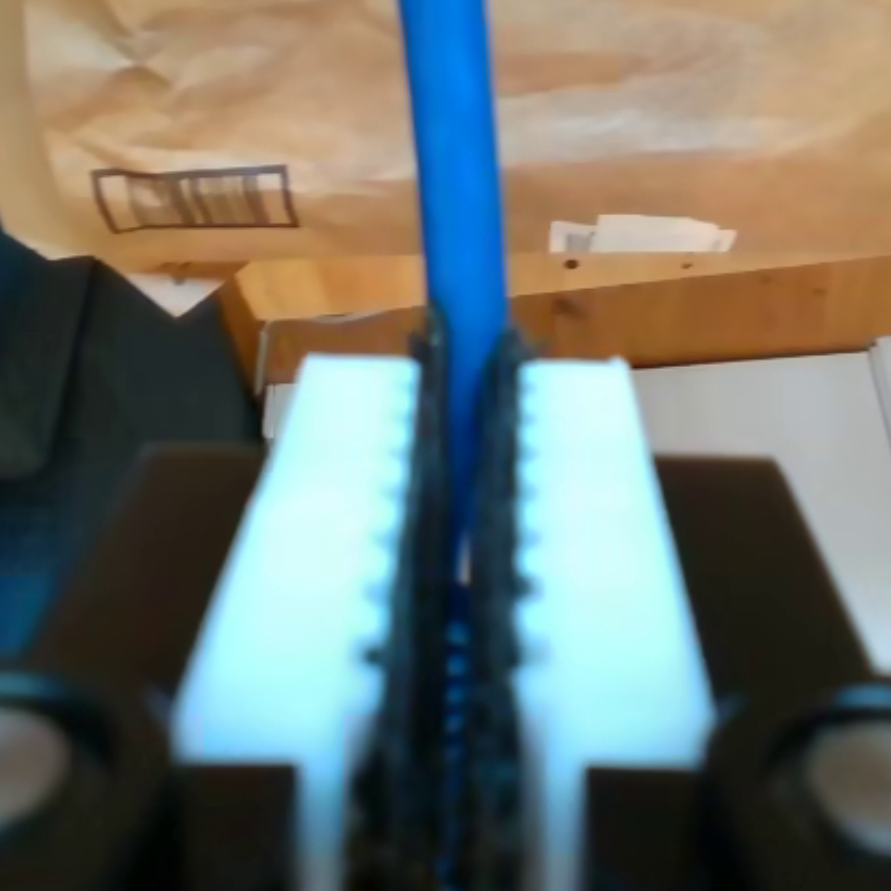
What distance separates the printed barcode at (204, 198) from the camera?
51.1 centimeters
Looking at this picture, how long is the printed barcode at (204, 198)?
7.5 centimeters
